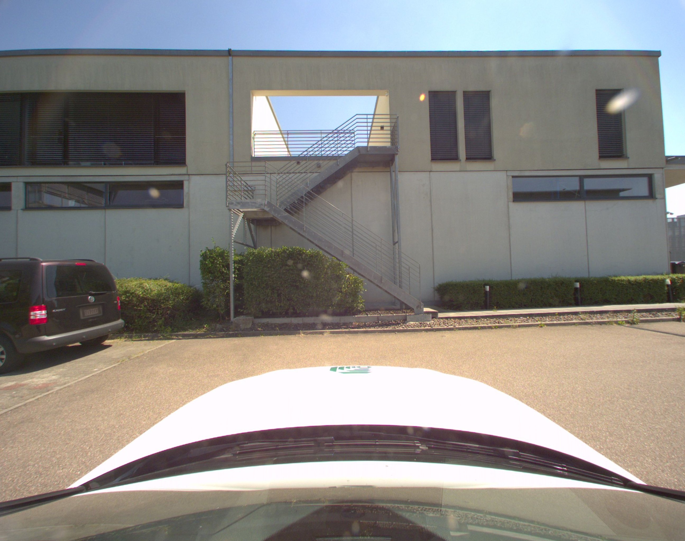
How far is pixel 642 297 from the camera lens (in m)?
8.26

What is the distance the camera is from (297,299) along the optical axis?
6.80 meters

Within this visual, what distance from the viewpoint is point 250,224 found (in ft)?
27.5

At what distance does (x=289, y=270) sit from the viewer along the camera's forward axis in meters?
6.80

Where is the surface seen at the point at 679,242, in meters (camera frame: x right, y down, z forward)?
(60.70, -4.82, 46.81)

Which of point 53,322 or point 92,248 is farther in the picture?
point 92,248

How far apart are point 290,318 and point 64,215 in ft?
29.9

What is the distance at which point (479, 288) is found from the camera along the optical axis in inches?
316

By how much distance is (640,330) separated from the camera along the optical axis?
5.81 metres

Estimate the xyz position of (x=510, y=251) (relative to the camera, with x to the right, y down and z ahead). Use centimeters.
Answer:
(596, -65, 935)

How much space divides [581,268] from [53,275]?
14.5 meters

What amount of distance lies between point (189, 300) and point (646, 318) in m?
12.3

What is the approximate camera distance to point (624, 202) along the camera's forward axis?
9542 mm

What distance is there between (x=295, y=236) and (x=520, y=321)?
7242 mm

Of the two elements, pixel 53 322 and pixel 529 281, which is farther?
pixel 529 281

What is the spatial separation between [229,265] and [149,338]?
2464 millimetres

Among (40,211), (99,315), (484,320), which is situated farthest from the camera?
(40,211)

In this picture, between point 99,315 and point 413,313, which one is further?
point 413,313

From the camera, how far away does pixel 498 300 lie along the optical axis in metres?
8.05

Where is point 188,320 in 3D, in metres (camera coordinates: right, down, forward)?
(-4.24, 1.36, 6.86)

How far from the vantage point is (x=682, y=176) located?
1048 cm

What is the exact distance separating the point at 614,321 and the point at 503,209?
4.64 meters

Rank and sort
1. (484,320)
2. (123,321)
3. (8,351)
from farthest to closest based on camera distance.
1. (484,320)
2. (123,321)
3. (8,351)
